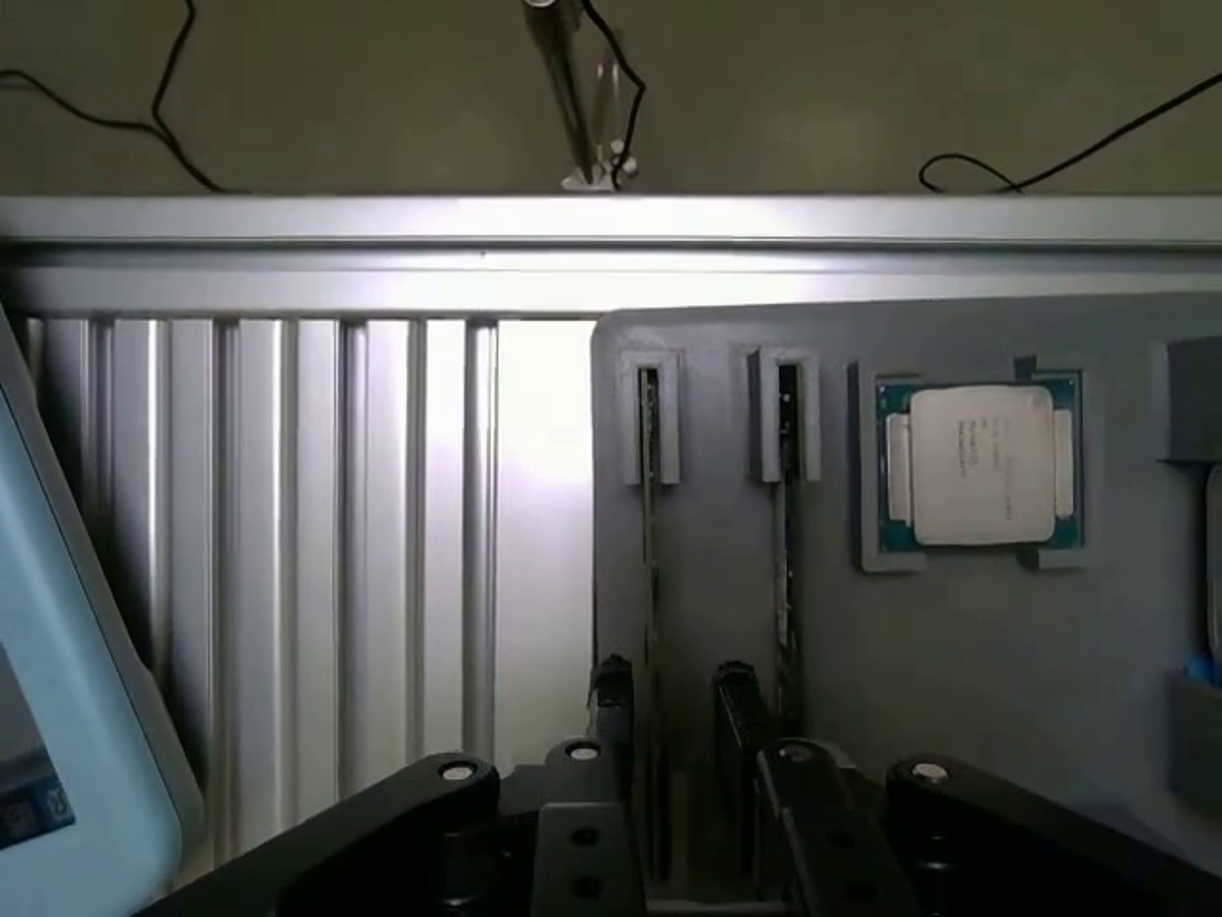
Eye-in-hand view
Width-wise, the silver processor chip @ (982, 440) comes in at 3.8 cm.
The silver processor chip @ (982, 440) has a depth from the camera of 19.7 cm.
